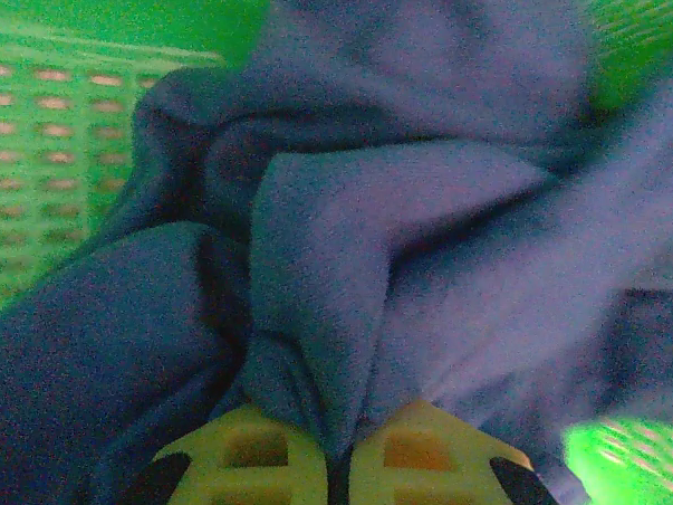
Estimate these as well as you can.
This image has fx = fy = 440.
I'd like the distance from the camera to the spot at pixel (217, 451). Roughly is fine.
64 mm

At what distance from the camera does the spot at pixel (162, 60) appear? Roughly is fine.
116 mm

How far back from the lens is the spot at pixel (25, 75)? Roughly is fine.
104 mm

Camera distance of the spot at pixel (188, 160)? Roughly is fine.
107 mm

